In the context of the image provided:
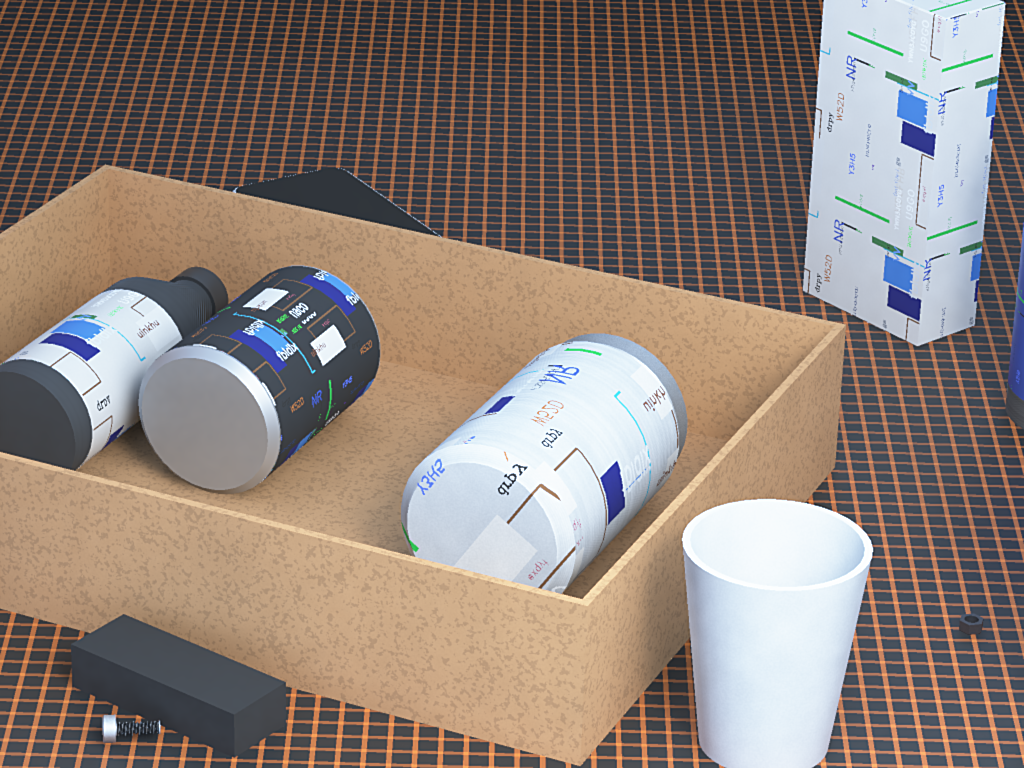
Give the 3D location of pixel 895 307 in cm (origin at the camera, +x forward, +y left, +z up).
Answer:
(184.0, -19.6, 3.9)

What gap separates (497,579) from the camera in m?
1.45

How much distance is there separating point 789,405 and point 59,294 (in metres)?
0.40

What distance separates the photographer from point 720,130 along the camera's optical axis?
6.867ft

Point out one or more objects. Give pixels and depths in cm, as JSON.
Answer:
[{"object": "box", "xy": [903, 161], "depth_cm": 180.7}, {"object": "bolt", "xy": [125, 728], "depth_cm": 147.0}]

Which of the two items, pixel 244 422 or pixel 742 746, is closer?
pixel 742 746

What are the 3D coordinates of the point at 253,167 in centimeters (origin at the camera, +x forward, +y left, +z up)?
(202.2, 14.5, 12.2)

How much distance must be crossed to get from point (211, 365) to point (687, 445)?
242 millimetres

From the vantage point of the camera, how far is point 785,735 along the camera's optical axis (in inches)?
57.23

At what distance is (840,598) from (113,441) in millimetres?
430

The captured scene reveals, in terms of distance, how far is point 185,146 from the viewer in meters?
2.05

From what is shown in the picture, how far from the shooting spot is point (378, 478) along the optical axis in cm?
168.2

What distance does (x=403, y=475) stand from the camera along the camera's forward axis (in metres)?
1.69

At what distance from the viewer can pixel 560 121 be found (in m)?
2.10

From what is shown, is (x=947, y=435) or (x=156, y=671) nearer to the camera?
(x=156, y=671)

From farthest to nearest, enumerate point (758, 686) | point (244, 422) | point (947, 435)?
point (947, 435) > point (244, 422) > point (758, 686)

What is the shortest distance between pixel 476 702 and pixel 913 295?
44.9 centimetres

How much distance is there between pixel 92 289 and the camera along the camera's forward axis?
1833 mm
